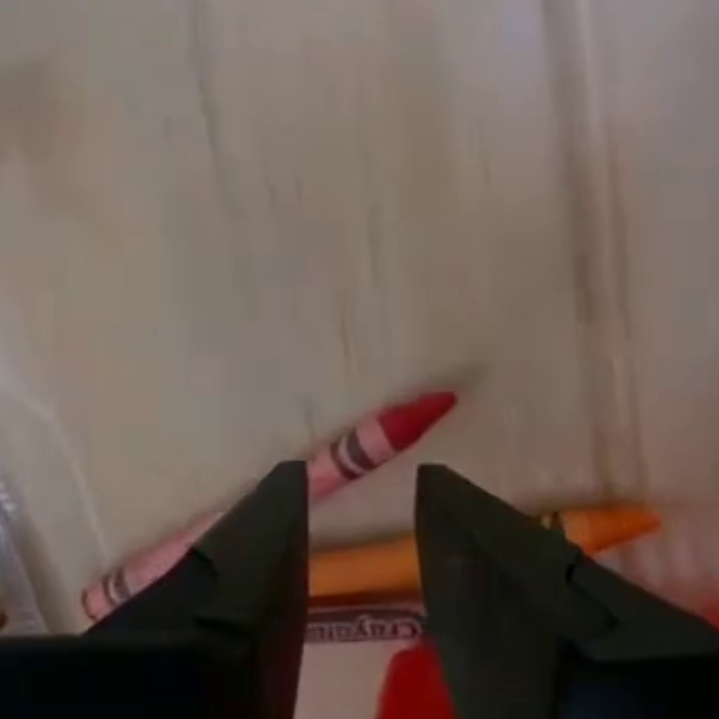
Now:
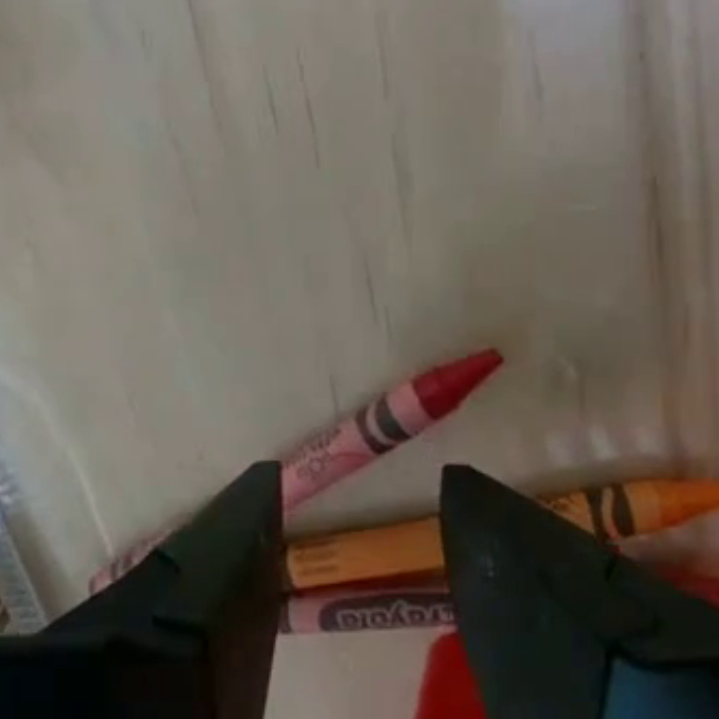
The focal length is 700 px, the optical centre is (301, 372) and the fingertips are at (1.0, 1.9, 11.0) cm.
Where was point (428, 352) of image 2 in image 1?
[393, 392]
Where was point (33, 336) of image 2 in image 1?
[49, 363]
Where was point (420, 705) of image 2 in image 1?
[379, 711]
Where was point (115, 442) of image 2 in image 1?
[116, 459]
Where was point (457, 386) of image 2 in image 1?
[417, 422]
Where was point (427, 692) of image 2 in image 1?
[384, 699]
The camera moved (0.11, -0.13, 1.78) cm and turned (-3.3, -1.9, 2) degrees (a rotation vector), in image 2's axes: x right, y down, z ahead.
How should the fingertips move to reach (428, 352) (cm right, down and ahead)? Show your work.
In image 1: (393, 392)
Lens distortion: small, but the point shifts too little to triangulate reliably
Depth ≈ 11.5 cm
Right of the camera = (x − centre x) × depth ÷ focal length = (428 − 301) × 11.5 ÷ 700 = 2.1 cm
Down from the camera = (y − centre y) × depth ÷ focal length = (352 − 372) × 11.5 ÷ 700 = -0.3 cm
From the fingertips = (right, down, depth) − fingertips = (2.1, -0.3, 11.5) − (1.0, 1.9, 11.0) = (1.1, -2.2, 0.5) cm
Between the fingers? no
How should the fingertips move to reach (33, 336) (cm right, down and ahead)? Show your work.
In image 1: (49, 363)
Lens distortion: small
Corrected for the turn = (49, 363) rotated by (3.3, 1.9, -2) degrees = (74, 331)
Parallax in x = 74 − 33 = 41 px
Pixels from centre = 74 − 301 = -227 px
Depth = (focal length × move right − pixels from centre × move ahead) ÷ parallax = (700 × 0.11 − (-227) × 1.78) ÷ 41 = (77 − (-404.06)) ÷ 41 = 481.06 ÷ 41 = 11.7 cm
Right of the camera = (x − centre x) × depth ÷ focal length = (33 − 301) × 11.7 ÷ 700 = -4.5 cm
Down from the camera = (y − centre y) × depth ÷ focal length = (336 − 372) × 11.7 ÷ 700 = -0.6 cm
From the fingertips = (right, down, depth) − fingertips = (-4.5, -0.6, 11.7) − (1.0, 1.9, 11.0) = (-5.5, -2.5, 0.7) cm
Between the fingers? no
